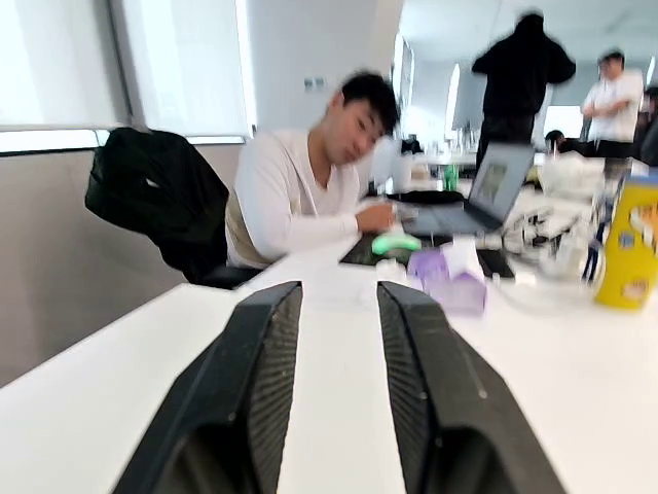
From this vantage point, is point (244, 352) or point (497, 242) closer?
point (244, 352)

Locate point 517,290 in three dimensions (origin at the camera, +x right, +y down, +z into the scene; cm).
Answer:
(31.7, 3.6, 54.5)

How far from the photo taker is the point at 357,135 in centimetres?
87.0

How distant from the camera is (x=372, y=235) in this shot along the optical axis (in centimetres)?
86.9

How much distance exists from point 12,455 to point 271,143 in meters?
0.76

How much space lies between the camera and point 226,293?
1.809 feet

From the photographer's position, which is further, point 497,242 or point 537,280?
point 497,242

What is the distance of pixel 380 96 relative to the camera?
0.84m

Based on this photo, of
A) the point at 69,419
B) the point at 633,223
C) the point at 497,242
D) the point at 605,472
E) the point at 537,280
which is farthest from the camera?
the point at 497,242

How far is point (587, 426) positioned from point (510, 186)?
714mm

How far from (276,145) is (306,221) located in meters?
0.24

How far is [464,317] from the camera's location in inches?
18.46

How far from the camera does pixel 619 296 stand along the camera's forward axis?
1.573 feet

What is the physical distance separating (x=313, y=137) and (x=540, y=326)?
0.77 m

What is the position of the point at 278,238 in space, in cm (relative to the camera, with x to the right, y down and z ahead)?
(-13.8, -7.5, 74.0)

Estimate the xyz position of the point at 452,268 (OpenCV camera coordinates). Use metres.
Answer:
(0.180, -0.003, 0.479)

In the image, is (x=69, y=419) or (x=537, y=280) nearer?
(x=69, y=419)

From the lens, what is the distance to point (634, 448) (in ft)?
0.88

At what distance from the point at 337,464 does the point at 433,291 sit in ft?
0.97

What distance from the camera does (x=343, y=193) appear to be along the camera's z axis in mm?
1056

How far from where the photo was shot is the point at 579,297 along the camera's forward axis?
0.52 m

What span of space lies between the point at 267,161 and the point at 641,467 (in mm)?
833

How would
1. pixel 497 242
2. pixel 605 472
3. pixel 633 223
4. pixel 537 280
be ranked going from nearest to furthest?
pixel 605 472 → pixel 633 223 → pixel 537 280 → pixel 497 242
